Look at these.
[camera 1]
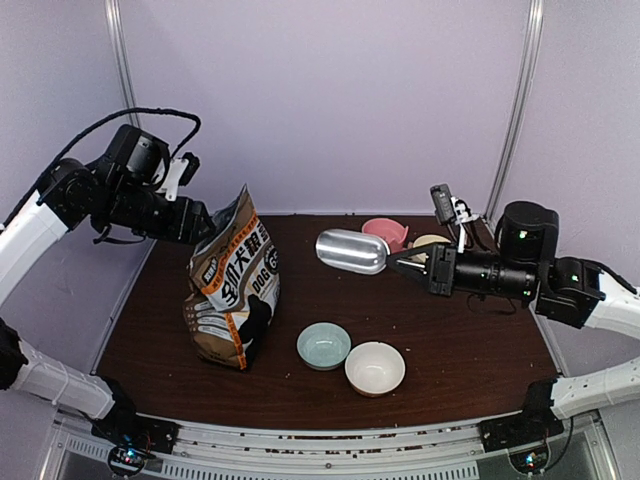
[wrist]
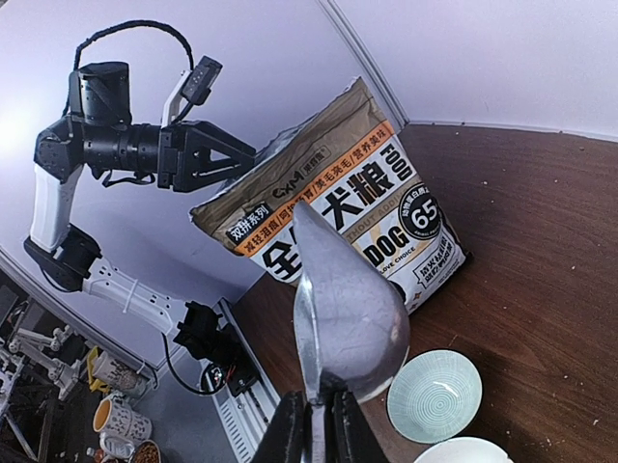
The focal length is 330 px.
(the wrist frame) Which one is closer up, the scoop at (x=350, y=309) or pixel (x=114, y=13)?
scoop at (x=350, y=309)
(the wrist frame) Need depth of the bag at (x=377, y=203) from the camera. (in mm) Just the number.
376
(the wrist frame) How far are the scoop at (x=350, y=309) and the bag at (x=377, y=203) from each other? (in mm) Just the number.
294
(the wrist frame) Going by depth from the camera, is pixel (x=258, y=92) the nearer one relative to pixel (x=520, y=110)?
No.
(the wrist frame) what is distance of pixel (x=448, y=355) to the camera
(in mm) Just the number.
331
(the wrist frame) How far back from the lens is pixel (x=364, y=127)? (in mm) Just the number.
349
